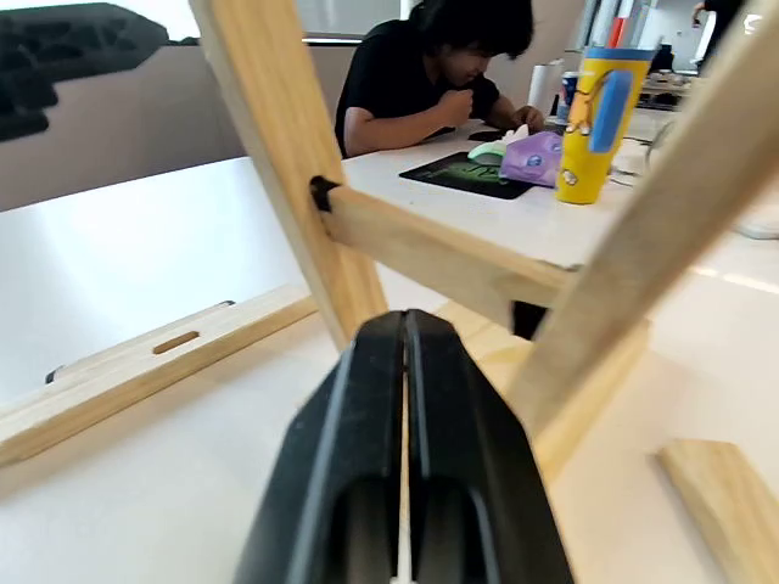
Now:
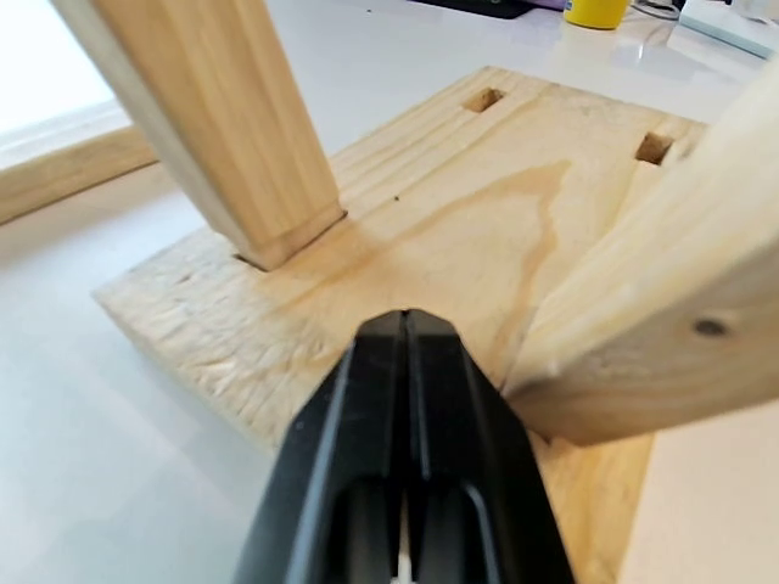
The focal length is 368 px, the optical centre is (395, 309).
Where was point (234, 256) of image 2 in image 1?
hidden
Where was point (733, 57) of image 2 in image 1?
hidden
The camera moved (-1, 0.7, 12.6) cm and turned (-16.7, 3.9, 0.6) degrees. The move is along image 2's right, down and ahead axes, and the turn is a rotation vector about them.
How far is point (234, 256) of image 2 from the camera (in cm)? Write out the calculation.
Match in image 1: hidden, so can't triangulate
Depth ≈ 12.3 cm
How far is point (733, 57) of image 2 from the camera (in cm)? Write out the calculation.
Match in image 1: hidden, so can't triangulate
Depth ≈ 38.8 cm
